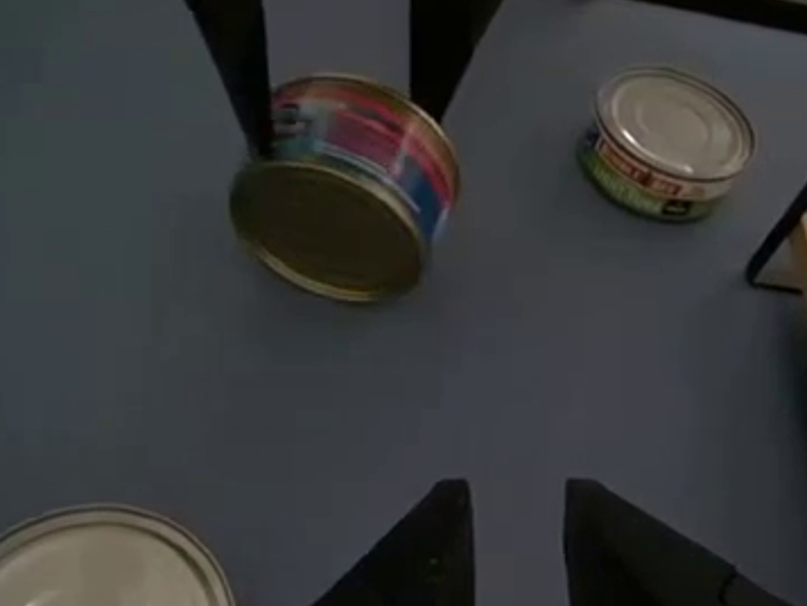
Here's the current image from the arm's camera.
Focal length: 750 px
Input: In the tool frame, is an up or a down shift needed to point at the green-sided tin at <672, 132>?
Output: up
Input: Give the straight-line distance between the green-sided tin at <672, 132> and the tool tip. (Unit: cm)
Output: 31.8
